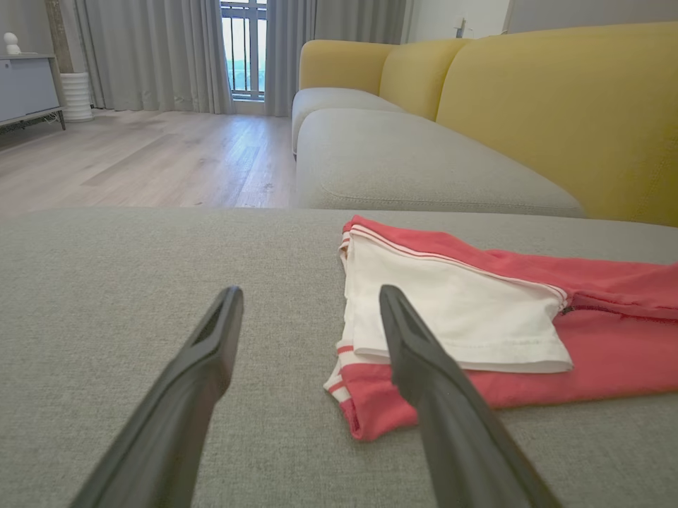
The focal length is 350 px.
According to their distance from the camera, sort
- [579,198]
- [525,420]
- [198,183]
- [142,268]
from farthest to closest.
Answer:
[198,183] > [579,198] > [142,268] > [525,420]

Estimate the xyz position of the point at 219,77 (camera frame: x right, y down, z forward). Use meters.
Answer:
(-1.142, -1.703, 3.267)

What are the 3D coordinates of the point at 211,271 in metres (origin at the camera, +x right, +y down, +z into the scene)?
(-0.107, 0.015, 0.282)

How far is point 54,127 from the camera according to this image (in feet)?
7.861

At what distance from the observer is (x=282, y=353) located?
8.44 inches

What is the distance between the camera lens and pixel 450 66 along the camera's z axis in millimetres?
1486

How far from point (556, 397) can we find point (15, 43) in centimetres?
328.1

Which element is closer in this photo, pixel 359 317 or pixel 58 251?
pixel 359 317

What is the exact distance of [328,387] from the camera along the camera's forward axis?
193 millimetres

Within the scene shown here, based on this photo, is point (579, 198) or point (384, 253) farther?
point (579, 198)

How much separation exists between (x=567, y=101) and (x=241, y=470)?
993 millimetres

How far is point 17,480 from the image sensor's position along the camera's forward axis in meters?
0.135

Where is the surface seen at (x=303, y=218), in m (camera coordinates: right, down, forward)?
(-0.043, -0.042, 0.411)

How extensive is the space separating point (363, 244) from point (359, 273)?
0.028m

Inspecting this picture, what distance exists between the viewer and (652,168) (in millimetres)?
641

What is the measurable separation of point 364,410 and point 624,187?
29.89 inches

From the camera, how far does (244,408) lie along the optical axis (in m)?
0.180

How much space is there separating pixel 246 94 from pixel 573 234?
145.00 inches

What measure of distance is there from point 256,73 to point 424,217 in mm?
3587

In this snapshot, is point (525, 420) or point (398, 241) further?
point (398, 241)

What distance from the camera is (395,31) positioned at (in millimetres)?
3245

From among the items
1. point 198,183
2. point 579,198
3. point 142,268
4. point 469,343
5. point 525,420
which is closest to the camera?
point 525,420

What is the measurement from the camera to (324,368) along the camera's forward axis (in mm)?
207
